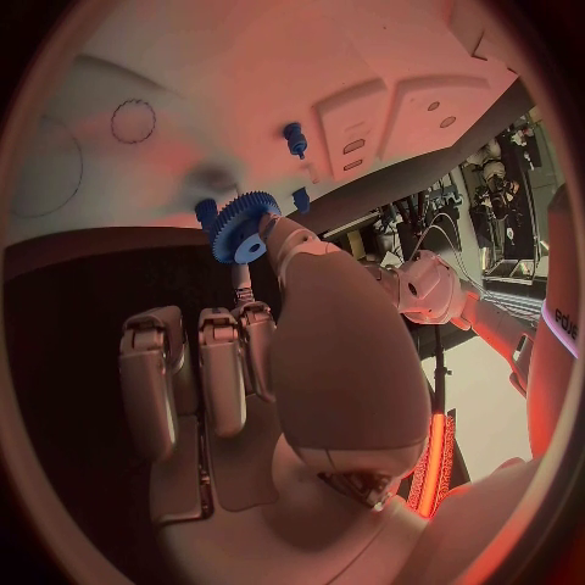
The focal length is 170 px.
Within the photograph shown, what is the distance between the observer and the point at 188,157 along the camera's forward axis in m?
0.084

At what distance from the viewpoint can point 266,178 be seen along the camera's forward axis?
0.497ft

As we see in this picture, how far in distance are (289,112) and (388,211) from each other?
133.4 centimetres

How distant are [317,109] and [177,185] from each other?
113mm

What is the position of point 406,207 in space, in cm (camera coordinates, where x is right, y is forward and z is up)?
(54.0, 60.1, 31.0)

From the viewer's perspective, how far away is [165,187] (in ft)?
0.309

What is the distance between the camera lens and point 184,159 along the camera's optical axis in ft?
0.272

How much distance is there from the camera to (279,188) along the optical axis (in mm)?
181

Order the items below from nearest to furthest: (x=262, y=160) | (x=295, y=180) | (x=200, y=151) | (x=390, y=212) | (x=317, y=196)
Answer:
1. (x=200, y=151)
2. (x=262, y=160)
3. (x=295, y=180)
4. (x=317, y=196)
5. (x=390, y=212)

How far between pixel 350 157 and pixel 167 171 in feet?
0.555

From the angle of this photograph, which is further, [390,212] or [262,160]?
[390,212]

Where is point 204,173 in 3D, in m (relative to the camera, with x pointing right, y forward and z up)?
(-0.066, 0.106, 0.075)

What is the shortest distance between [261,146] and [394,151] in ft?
0.541

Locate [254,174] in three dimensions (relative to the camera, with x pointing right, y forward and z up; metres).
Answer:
(-0.032, 0.138, 0.088)

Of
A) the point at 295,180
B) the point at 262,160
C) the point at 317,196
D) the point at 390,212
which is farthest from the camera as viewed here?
the point at 390,212

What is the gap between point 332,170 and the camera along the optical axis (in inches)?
6.58

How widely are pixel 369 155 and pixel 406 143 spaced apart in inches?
2.04

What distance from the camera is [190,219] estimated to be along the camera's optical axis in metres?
0.156

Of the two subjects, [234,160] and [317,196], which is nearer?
[234,160]

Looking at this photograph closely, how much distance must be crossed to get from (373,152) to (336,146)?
2.47 inches

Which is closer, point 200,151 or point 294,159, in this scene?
point 200,151

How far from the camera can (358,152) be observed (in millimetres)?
140

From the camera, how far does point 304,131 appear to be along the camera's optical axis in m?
0.104
